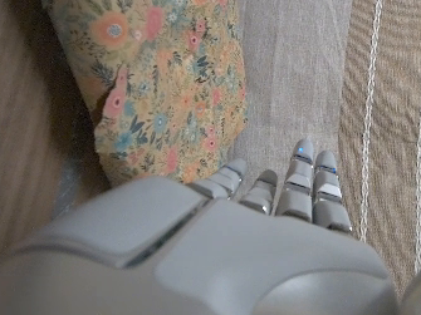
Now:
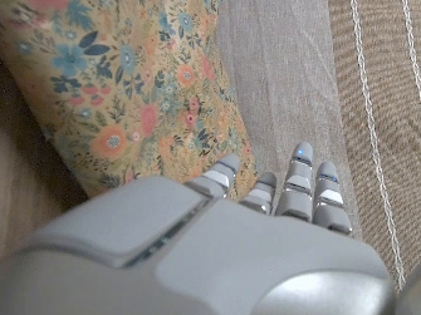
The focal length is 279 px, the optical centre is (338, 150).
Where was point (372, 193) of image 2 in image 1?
[353, 171]
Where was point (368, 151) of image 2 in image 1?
[360, 130]
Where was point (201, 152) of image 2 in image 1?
[197, 79]
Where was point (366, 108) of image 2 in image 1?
[368, 88]
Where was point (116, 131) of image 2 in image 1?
[119, 20]
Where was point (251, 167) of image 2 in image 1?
[242, 112]
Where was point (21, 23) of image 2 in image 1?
out of view
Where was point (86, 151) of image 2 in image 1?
[84, 30]
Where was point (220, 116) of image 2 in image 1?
[223, 49]
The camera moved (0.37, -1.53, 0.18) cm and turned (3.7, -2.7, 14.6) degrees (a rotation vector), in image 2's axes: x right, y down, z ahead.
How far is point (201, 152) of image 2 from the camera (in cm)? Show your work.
In image 1: (197, 79)
Lens distortion: small, but non-square pixels can throw off triangulation
Depth: about 31.1 cm
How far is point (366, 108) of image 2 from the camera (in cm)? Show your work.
In image 1: (368, 88)
Lens distortion: small, but non-square pixels can throw off triangulation
Depth: about 53.3 cm
